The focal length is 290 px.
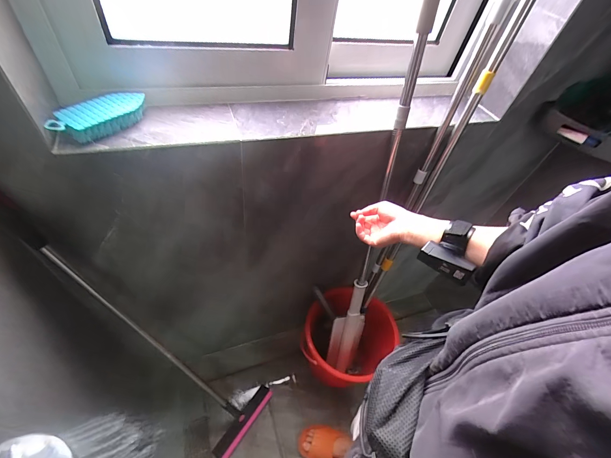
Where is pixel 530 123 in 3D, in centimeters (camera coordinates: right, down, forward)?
(55.7, -26.0, 72.0)

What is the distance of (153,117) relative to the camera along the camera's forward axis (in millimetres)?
493

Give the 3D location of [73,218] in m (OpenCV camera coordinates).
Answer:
(-0.391, -0.018, 0.488)

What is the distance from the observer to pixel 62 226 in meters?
0.49

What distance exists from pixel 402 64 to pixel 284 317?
3.008 feet

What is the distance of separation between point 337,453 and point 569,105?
1214 mm

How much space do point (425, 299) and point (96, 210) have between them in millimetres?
1450

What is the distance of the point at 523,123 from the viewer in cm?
71.0

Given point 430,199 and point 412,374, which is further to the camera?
point 430,199

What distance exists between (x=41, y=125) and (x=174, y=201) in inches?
8.13

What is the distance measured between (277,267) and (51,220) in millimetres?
537

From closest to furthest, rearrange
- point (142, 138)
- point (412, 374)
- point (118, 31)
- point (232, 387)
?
point (412, 374) < point (142, 138) < point (118, 31) < point (232, 387)

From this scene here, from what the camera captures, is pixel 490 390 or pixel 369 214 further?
pixel 369 214

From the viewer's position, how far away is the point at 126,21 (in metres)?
0.91

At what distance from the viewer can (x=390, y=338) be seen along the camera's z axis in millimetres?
1131

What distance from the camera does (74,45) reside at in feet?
1.41

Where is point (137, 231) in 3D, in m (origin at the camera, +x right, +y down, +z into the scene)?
(-0.329, 0.006, 0.567)

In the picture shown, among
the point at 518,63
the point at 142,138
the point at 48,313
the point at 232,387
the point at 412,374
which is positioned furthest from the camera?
the point at 232,387

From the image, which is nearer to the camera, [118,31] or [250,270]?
[250,270]

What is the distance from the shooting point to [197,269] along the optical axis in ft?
2.37

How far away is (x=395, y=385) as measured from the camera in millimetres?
354

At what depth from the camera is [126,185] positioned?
1.581 ft

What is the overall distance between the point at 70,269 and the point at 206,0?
2.239 ft
